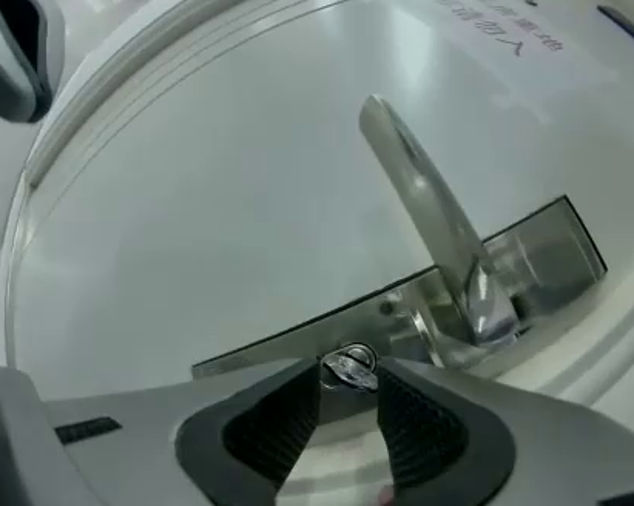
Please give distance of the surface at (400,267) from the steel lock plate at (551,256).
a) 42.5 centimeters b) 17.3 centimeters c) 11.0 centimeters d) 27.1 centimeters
c

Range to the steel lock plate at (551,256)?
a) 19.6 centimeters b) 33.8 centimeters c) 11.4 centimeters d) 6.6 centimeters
c

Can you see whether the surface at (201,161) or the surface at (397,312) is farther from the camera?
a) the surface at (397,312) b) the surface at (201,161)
b

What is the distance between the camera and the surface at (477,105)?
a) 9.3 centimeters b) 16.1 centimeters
b

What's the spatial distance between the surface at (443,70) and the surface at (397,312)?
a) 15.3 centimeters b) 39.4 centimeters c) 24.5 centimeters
c

